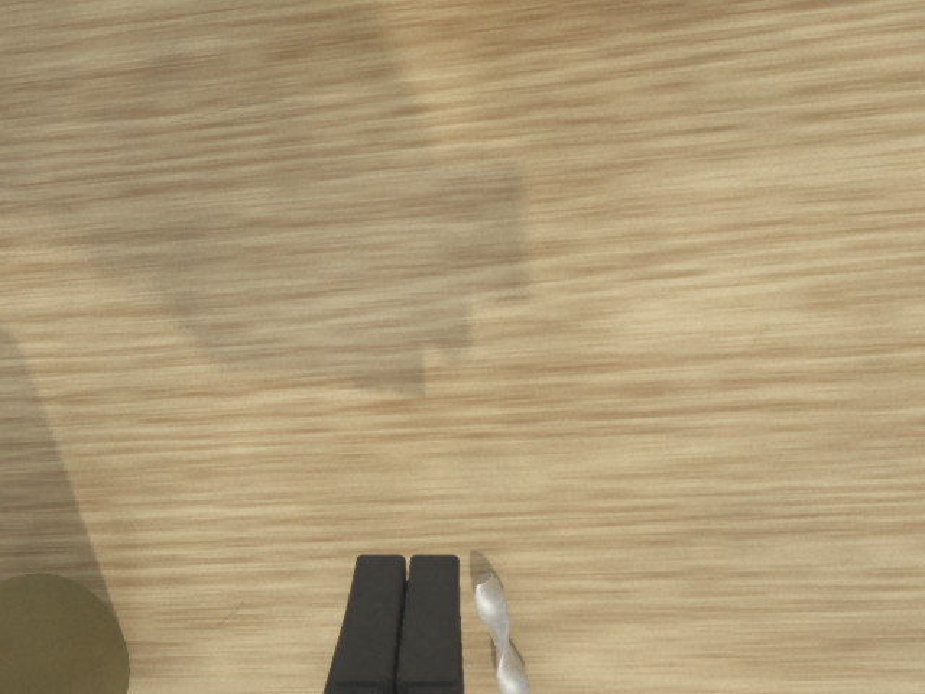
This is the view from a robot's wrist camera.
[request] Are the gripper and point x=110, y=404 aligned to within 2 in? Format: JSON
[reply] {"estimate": false}
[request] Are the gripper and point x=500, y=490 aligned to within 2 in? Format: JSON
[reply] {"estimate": true}
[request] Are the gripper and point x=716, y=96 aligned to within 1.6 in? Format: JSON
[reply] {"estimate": false}
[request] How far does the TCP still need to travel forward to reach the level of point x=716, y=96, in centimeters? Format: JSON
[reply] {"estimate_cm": 8.3}
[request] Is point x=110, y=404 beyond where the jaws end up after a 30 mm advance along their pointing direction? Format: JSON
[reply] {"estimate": true}
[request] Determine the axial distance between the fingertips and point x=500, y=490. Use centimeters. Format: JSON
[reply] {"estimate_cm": 4.6}
